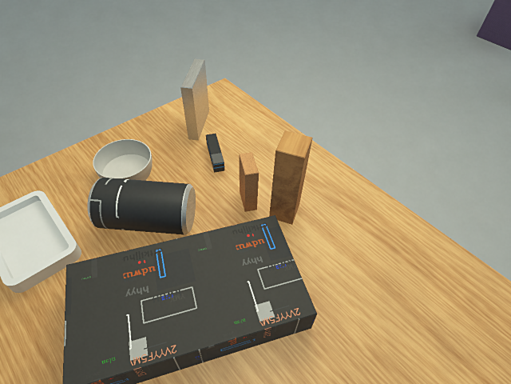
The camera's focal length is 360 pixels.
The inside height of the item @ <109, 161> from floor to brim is 2.7 cm.
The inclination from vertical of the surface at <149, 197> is 73 degrees.
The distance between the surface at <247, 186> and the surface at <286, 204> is 5.6 cm.
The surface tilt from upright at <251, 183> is 0 degrees.
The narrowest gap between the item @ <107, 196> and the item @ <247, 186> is 6.4 cm.
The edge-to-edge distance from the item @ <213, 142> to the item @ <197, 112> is 1.5 cm.
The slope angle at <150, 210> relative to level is 46 degrees.
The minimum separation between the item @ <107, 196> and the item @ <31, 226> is 2.8 cm.
